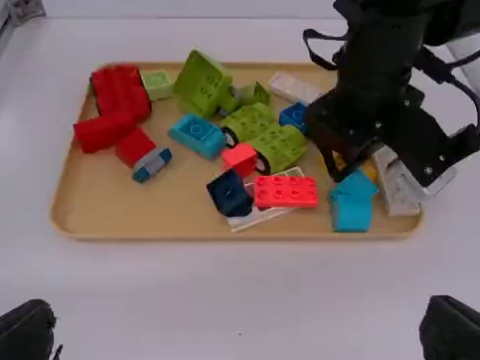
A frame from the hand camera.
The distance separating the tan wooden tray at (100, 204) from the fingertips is thirteen inches.
